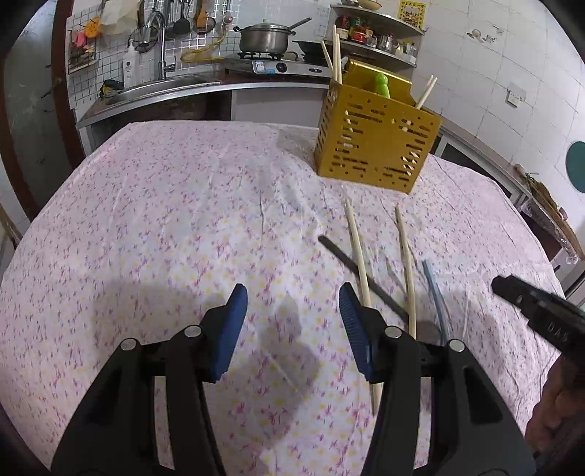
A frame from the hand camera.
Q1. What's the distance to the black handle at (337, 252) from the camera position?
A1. about 8.2 inches

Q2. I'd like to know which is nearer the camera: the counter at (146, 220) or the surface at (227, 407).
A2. the surface at (227, 407)

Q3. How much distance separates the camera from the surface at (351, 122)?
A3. about 9.7 inches

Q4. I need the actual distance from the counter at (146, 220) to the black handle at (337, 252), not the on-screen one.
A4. about 7.6 inches

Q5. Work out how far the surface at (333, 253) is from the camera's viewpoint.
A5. about 8.2 inches

